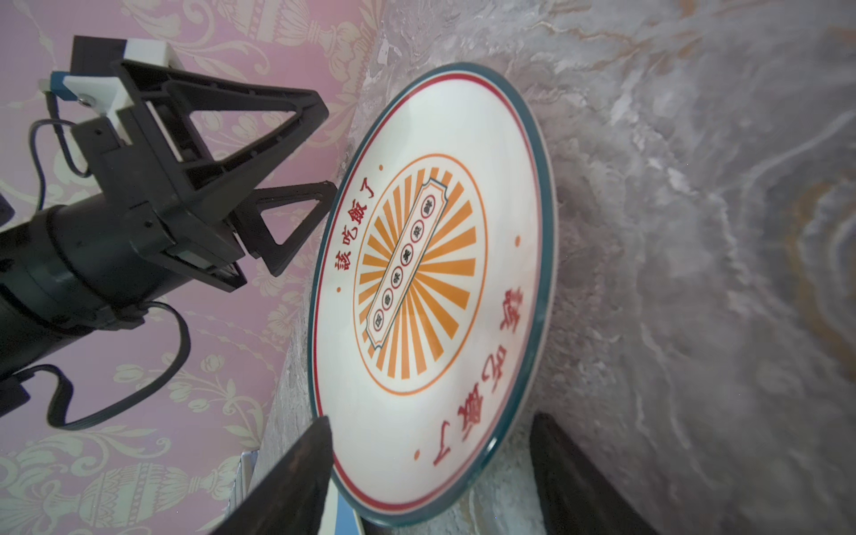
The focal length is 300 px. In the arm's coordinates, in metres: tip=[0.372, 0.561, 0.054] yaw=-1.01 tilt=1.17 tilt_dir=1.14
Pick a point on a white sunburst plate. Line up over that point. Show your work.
White sunburst plate: at (432, 290)
Going straight down, the gripper lands at: (461, 430)
Gap right in the image ≈ -0.027 m
Gap up in the image ≈ 0.056 m
Image right, in the arm's axes = (cos(yaw), sin(yaw)) = (cos(-1.01), sin(-1.01)) = (0.532, -0.847)
Image up, in the arm's axes = (-sin(yaw), cos(yaw)) = (0.847, 0.532)
Move = gap right × image right + gap up × image up = -0.027 × (0.532, -0.847) + 0.056 × (0.847, 0.532) = (0.033, 0.053) m
Goal = tip + move = (0.372, 0.561) + (0.033, 0.053) = (0.405, 0.614) m
Length of the move = √(0.033² + 0.053²) = 0.062 m
Lined up before moving (within 0.02 m)? 0.062 ≥ 0.02, so no
